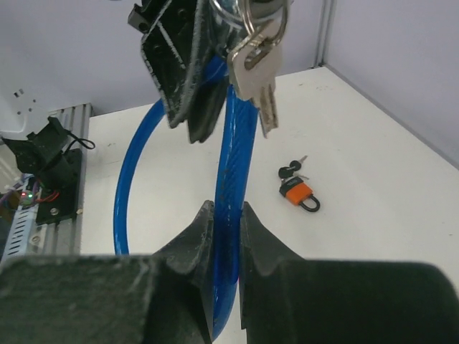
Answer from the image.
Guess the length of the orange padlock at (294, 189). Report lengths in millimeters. 71 millimeters
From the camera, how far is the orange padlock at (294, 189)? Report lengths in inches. 19.4 inches
